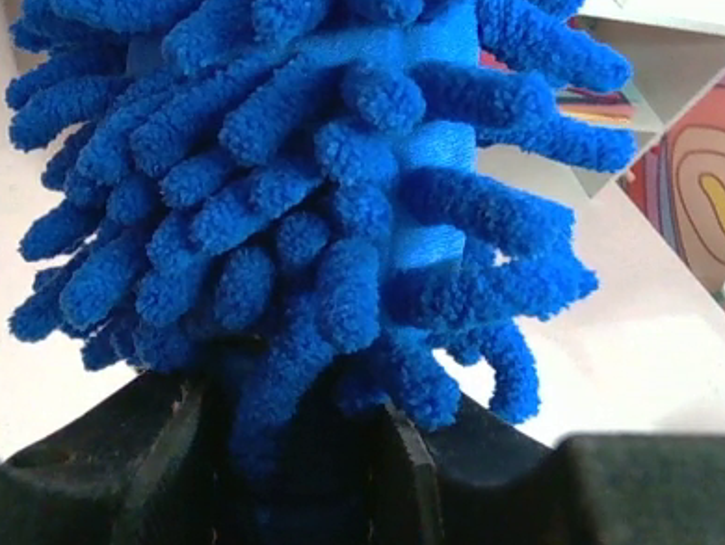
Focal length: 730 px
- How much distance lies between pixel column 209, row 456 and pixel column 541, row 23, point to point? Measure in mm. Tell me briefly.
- Roughly 72 mm in a straight line.
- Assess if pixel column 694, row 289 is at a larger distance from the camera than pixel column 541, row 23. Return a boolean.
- true
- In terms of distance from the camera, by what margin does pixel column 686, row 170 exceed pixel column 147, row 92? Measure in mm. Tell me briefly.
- It's 819 mm farther away.
